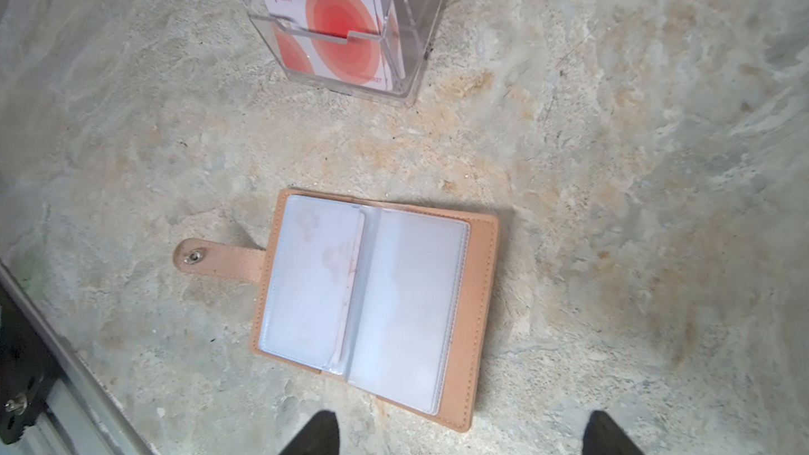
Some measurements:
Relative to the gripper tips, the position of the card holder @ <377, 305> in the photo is higher.
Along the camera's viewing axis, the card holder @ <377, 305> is 22.0 centimetres out.
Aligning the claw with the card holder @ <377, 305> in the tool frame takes 4.7 centimetres to the left and 5.5 centimetres down.
